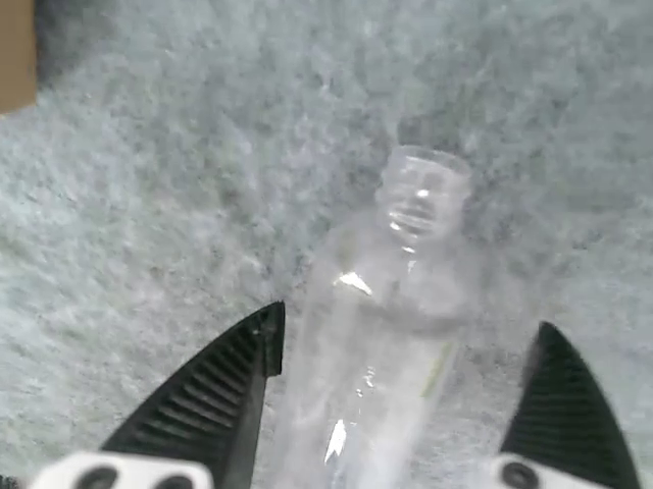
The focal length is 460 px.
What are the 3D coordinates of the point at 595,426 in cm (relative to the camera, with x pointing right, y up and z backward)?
(5.0, -3.4, -8.6)

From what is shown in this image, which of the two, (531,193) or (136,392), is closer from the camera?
(531,193)

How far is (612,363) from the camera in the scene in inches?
5.85

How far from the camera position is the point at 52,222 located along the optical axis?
14.1cm

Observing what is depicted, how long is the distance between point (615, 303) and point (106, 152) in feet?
0.502

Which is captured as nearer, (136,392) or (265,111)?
(265,111)

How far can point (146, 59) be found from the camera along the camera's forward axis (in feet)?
0.381

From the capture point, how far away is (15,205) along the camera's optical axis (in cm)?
13.9

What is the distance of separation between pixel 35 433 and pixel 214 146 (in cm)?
15.4

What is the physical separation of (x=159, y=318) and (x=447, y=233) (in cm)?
9.7

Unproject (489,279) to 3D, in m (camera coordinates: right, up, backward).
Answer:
(0.049, -0.012, -0.137)

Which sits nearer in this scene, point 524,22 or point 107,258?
point 524,22

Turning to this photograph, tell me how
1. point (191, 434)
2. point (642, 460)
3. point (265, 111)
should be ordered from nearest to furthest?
1. point (191, 434)
2. point (265, 111)
3. point (642, 460)

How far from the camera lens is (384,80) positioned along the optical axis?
0.373ft

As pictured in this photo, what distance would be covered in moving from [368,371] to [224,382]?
6.4 centimetres

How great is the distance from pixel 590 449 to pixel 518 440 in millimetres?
12

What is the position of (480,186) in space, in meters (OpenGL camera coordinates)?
(0.042, 0.014, -0.124)

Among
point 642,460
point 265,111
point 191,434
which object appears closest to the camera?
point 191,434

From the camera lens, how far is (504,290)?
13.9 centimetres

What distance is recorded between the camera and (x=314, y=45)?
111 mm

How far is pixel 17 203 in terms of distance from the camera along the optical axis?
0.139 meters

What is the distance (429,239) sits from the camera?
133 millimetres
